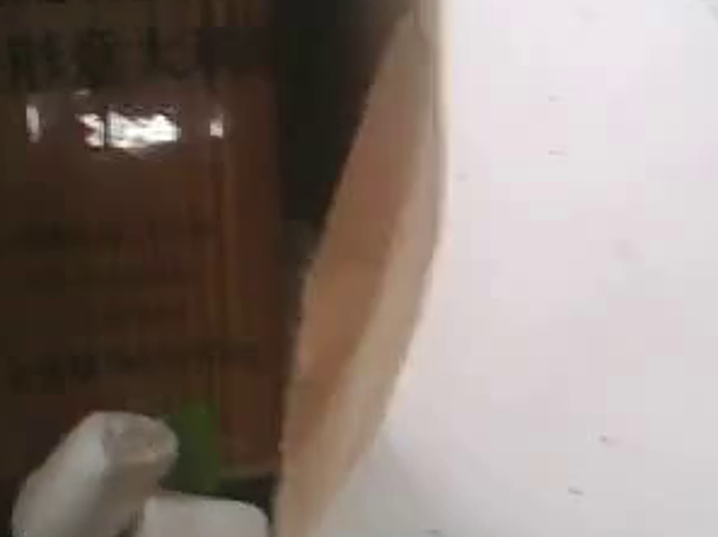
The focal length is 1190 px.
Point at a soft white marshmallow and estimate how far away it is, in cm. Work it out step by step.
Location: (83, 499)
Opposite edges: (56, 452), (132, 523)
Span in pixels = √((132 − 56)² + (523 − 452)²) = 104 px
True span ≈ 2.3 cm
Distance from the camera = focal length × true span / span in pixels = 1190 × 2.3 / 104 = 26.3 cm
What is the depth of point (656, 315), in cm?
45.8
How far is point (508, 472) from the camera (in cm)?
43.3
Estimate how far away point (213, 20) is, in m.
0.231
